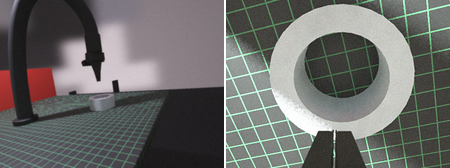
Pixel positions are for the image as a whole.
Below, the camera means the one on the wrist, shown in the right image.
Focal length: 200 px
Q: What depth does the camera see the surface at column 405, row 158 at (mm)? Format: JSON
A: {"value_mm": 243}
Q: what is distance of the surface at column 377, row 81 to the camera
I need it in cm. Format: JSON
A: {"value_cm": 19.5}
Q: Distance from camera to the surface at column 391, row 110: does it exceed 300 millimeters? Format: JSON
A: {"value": false}
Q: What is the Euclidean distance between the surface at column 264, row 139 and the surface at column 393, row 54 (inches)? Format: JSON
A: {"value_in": 7.1}
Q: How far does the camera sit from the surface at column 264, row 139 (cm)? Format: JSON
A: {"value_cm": 23.7}
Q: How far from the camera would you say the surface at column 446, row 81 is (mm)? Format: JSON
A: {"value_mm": 206}
